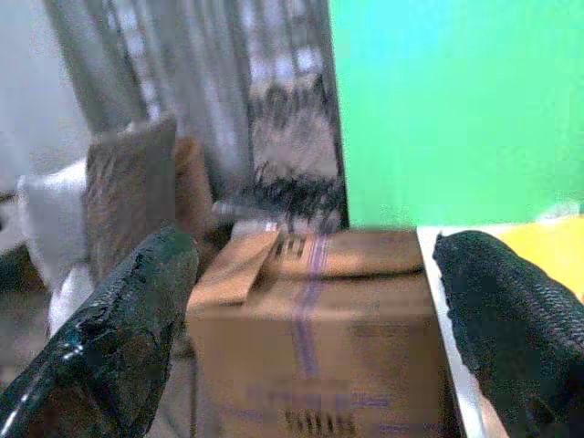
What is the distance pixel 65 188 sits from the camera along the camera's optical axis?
29.84 inches

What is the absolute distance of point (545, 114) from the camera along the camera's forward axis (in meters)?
0.41

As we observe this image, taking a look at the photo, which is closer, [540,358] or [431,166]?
[540,358]

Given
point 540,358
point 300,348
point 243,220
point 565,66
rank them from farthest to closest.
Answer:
1. point 243,220
2. point 300,348
3. point 565,66
4. point 540,358

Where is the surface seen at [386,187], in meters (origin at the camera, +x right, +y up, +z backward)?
(0.127, 0.036, -0.498)

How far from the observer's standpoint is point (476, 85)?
16.72 inches

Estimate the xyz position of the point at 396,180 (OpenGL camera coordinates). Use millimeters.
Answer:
(138, 45, -490)

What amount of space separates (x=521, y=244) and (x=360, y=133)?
0.23m

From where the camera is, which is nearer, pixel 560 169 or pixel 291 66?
pixel 560 169

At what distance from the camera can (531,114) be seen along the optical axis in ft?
1.35

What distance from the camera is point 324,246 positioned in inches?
32.79

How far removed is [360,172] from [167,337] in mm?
450

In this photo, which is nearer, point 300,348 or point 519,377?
point 519,377

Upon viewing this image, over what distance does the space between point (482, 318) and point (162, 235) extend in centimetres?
7.5

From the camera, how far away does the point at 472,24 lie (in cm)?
41.0

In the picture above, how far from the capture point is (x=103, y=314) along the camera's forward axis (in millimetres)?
63

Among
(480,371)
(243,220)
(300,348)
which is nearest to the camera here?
(480,371)

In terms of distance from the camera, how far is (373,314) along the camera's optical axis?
603 mm

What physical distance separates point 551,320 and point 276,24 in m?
1.35

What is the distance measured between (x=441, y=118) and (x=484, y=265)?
416mm

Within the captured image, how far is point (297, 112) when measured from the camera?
1.30 meters

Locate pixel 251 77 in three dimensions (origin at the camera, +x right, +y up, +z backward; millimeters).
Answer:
(-143, 487, -1316)

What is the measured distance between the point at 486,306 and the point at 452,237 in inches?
0.85
